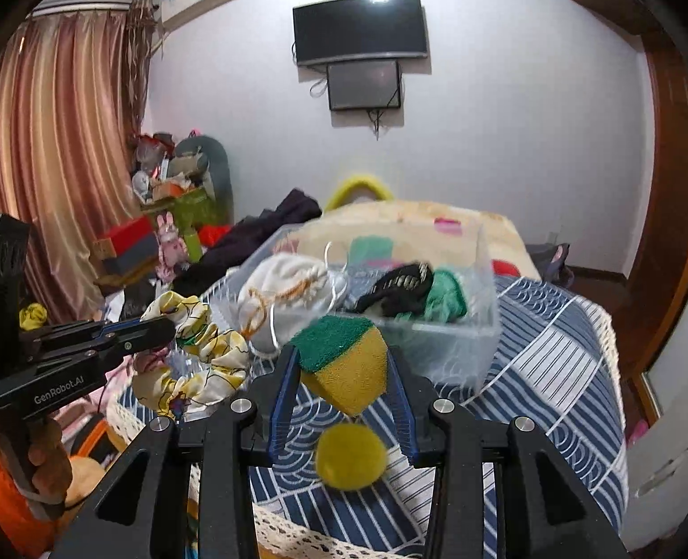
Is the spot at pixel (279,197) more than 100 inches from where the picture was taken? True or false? False
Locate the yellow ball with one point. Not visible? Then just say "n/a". (350,455)
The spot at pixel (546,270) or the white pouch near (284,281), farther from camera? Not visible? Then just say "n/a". spot at pixel (546,270)
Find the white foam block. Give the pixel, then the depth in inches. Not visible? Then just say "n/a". n/a
